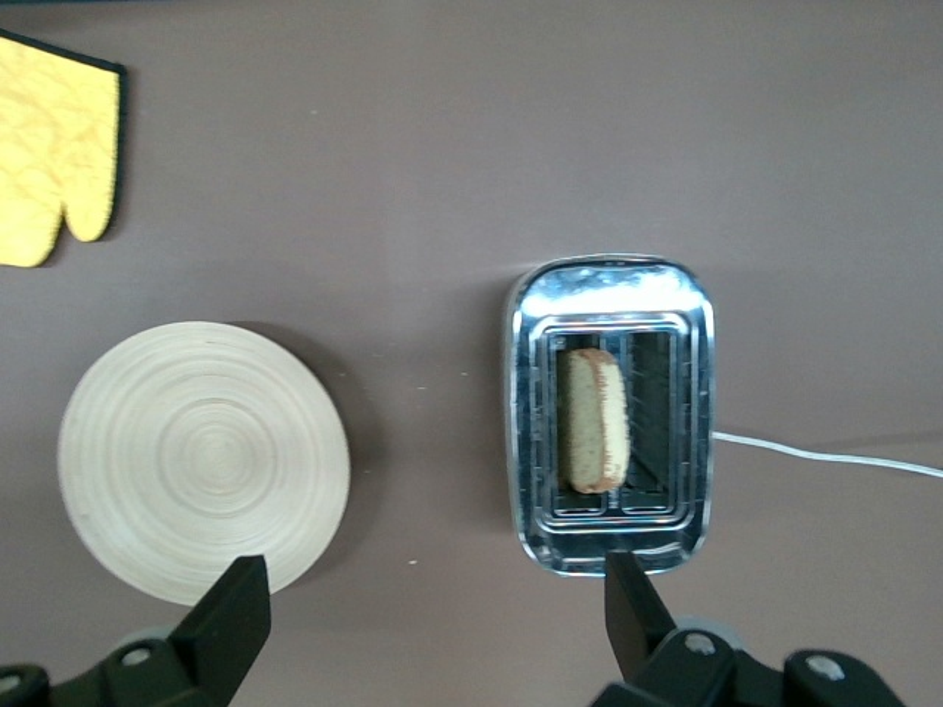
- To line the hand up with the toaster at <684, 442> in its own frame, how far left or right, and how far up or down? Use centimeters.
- Right by 17 centimeters / down by 4 centimeters
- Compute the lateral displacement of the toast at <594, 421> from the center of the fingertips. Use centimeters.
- Right by 10 centimeters
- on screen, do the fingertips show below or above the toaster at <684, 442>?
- Below
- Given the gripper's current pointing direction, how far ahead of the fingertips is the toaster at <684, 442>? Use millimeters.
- 269 millimeters
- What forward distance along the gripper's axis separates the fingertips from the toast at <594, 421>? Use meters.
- 0.24 meters
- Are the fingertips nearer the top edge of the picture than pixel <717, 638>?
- Yes
